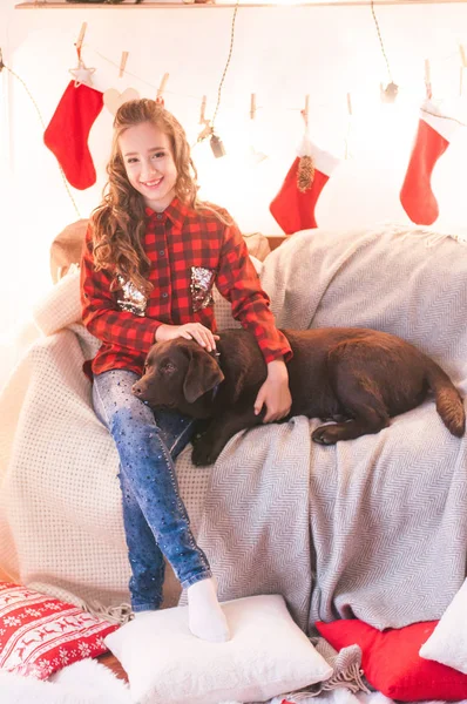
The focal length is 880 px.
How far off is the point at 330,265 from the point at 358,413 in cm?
66

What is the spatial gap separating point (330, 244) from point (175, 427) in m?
0.93

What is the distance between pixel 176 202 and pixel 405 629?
1304mm

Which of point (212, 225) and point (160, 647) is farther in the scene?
point (212, 225)

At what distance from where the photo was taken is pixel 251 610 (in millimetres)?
2150

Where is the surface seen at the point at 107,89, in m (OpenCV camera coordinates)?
(-0.47, -0.97, 3.26)

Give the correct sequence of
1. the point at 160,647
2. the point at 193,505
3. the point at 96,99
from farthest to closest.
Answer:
the point at 96,99 → the point at 193,505 → the point at 160,647

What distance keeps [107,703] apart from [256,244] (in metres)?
1.72

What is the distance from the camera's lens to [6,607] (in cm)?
234

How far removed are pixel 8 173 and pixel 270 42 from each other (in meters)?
1.22

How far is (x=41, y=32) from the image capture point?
3.53 meters

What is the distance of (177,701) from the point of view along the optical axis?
6.23 feet

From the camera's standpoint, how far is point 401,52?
3.39 metres

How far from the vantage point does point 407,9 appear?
132 inches

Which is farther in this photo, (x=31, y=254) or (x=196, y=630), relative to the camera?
(x=31, y=254)

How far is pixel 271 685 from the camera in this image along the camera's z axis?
1927mm

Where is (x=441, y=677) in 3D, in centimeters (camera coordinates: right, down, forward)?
(46, 71, 193)

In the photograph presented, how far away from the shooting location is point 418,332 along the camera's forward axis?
2.73m

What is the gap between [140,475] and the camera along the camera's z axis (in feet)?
7.00

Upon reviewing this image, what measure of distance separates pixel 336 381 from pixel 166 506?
25.4 inches

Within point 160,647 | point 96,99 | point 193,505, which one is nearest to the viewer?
point 160,647

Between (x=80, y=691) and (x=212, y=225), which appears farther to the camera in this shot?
(x=212, y=225)

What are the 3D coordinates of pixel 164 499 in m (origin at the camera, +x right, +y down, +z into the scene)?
(-0.16, 0.35, 2.11)
